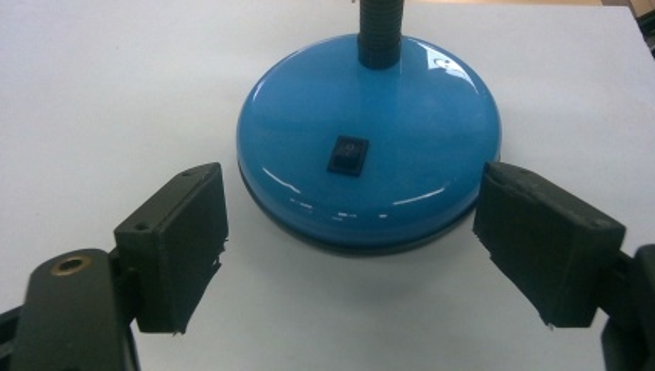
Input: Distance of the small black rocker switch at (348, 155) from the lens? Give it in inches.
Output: roughly 6.2 inches
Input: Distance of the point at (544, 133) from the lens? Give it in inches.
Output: roughly 7.4 inches
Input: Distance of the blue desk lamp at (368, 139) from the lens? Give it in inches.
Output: roughly 6.5 inches
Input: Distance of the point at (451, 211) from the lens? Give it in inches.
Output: roughly 5.9 inches
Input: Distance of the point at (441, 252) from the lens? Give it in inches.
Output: roughly 6.1 inches
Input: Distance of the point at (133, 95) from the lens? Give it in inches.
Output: roughly 9.4 inches
